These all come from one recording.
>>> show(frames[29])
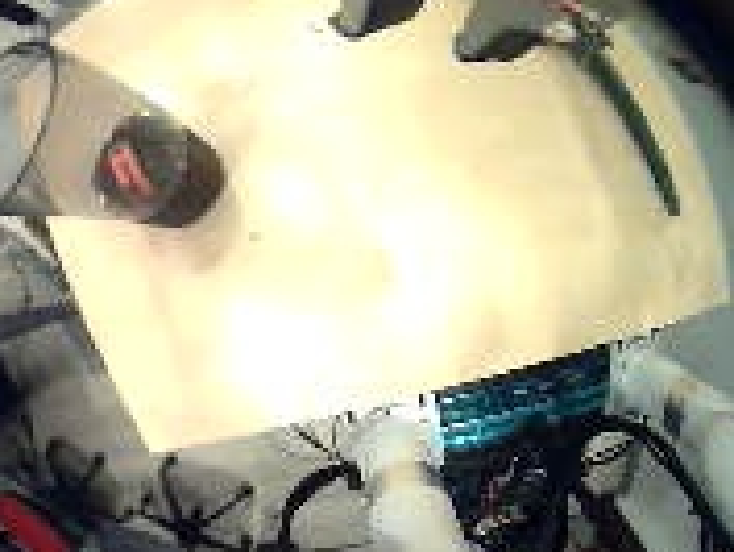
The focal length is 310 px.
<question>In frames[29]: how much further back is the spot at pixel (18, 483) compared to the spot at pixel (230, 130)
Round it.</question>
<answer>The spot at pixel (18, 483) sits 45 cm further back.</answer>
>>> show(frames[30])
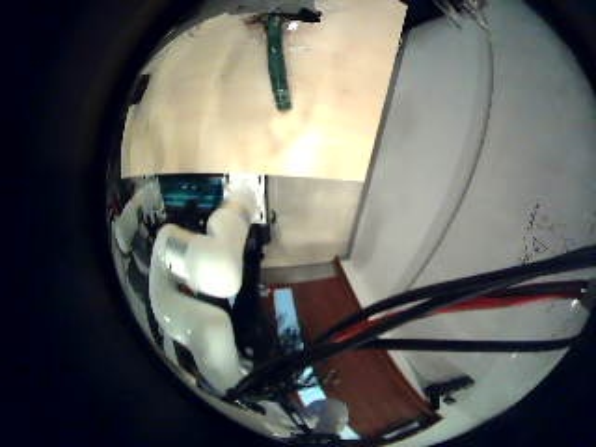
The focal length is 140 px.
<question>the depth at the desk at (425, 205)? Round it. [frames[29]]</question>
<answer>I'd say 38 cm.</answer>
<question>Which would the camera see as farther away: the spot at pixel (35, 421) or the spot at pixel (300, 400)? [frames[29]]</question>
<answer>The spot at pixel (35, 421) is deeper.</answer>
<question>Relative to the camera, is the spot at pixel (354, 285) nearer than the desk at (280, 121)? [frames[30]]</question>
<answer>no</answer>
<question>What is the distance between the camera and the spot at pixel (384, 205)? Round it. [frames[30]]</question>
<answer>Roughly 109 cm from the viewpoint.</answer>
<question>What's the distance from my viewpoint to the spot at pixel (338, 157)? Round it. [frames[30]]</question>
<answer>Around 40 cm.</answer>
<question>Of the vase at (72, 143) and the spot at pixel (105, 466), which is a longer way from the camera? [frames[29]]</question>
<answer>The spot at pixel (105, 466) is the farther one.</answer>
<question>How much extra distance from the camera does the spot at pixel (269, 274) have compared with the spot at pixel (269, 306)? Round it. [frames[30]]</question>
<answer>Roughly 31 cm farther from the camera.</answer>
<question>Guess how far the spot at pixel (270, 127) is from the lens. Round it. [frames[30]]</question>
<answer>Looks like 29 cm.</answer>
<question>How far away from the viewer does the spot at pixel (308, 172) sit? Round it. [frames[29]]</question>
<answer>I'd estimate 37 cm.</answer>
